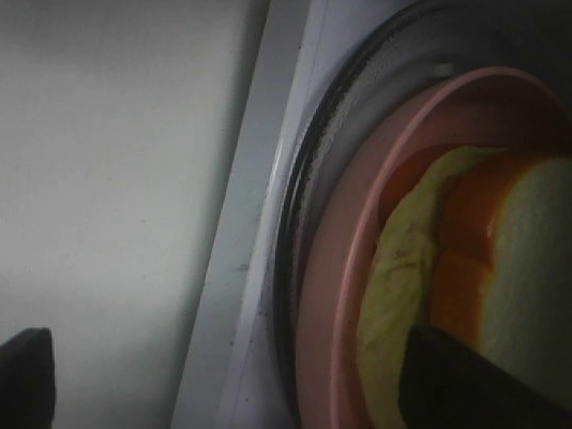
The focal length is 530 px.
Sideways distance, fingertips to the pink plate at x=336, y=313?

36 mm right

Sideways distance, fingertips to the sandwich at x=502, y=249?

101 mm right

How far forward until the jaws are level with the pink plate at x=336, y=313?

approximately 50 mm

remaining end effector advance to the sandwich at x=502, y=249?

approximately 76 mm

